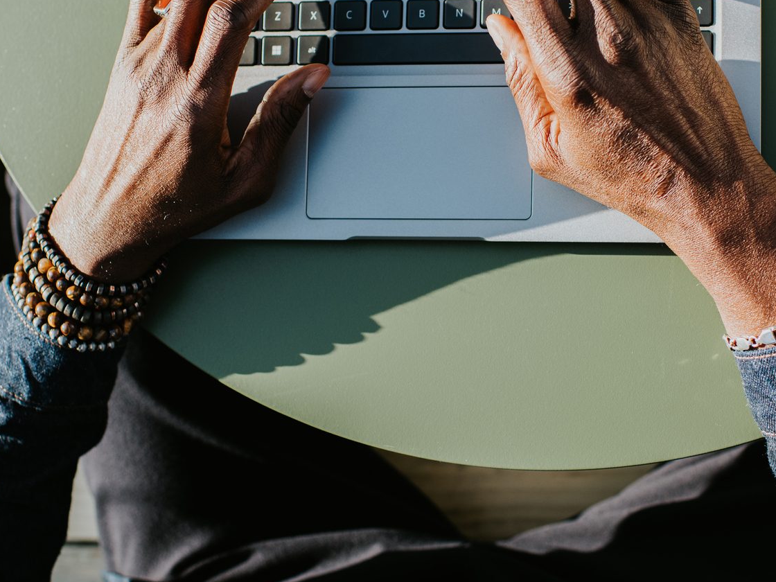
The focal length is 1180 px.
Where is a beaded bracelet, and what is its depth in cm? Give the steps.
Position in the image: (73, 294)
Opposite edges: (18, 256), (129, 332)
Apparent span = √((129 - 18)² + (332 - 256)²) = 135 px
Actual span ≈ 7.2 cm
Depth = focal length · actual span / apparent span = 1180 · 7.2 / 135 = 62.9 cm
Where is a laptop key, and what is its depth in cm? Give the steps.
Position in the image: (416, 48)
Opposite edges: (334, 46), (501, 52)
Apparent span = √((501 - 334)² + (52 - 46)²) = 167 px
Actual span ≈ 8.8 cm
Depth = focal length · actual span / apparent span = 1180 · 8.8 / 167 = 62.2 cm
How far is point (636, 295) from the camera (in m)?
0.624
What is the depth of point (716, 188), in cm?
58.1
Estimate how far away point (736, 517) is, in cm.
74.9
